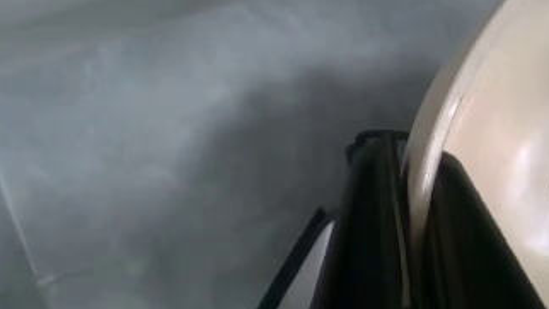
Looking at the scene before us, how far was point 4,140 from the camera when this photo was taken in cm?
67.1

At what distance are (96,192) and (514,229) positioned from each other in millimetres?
586

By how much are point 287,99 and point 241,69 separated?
62 millimetres

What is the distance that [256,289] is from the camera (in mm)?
677

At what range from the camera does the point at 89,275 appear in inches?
26.92

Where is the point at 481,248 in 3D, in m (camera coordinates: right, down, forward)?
(0.033, 0.015, 0.083)

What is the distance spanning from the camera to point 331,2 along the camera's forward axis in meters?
0.65

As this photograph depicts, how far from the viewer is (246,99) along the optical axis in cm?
66.0

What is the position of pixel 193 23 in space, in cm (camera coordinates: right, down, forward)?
(-8.8, -14.7, 65.8)

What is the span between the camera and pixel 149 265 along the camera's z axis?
680 mm

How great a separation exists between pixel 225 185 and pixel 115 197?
0.13m

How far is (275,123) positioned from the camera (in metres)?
0.66

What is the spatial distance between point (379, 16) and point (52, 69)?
14.63 inches

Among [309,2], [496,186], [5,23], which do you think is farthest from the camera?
[309,2]

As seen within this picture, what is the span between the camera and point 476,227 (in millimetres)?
87

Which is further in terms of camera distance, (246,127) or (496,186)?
(246,127)

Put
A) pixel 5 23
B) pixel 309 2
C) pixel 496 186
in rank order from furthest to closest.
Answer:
pixel 309 2
pixel 5 23
pixel 496 186

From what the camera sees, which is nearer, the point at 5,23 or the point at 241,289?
the point at 5,23

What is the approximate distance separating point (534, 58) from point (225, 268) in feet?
1.89

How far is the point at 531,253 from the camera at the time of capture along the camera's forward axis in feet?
0.51

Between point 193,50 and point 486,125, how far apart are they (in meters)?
0.55

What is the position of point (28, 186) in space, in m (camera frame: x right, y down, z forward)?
(-0.274, 0.038, 0.675)
